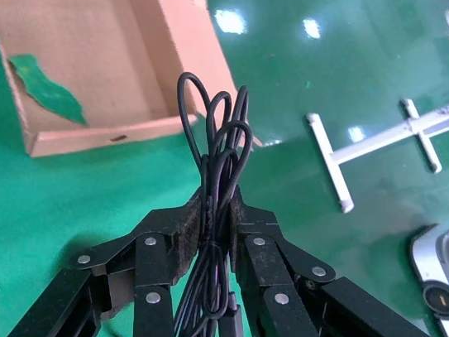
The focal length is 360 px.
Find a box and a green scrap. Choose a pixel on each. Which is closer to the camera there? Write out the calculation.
Box: pixel (115, 38), depth: about 42.9 cm
Green scrap: pixel (49, 93), depth: about 37.0 cm
Compare the depths: 37.0 < 42.9
Closer to the camera: green scrap
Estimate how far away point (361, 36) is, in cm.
68.2
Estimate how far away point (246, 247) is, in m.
0.107
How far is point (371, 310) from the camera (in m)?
0.084
